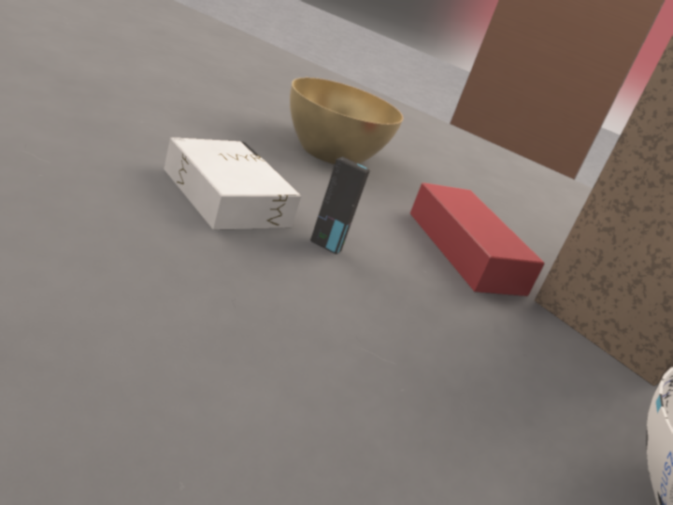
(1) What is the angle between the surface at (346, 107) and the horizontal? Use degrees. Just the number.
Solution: 71
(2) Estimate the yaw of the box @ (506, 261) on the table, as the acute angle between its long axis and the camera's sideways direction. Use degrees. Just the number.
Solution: 71
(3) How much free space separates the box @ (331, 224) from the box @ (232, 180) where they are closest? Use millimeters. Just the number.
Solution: 16
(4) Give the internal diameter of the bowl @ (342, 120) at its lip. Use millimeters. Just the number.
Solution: 94
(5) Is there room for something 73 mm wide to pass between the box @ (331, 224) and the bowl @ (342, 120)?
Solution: yes
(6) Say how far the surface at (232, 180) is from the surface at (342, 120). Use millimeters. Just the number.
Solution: 140
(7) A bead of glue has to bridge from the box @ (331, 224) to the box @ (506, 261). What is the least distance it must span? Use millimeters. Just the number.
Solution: 82
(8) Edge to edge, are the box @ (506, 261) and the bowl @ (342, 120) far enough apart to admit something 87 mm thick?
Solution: no
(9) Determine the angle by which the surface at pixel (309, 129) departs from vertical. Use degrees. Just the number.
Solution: 24
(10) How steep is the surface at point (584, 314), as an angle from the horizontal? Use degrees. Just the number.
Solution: 90
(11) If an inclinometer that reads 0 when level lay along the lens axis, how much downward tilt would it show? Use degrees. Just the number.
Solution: 27
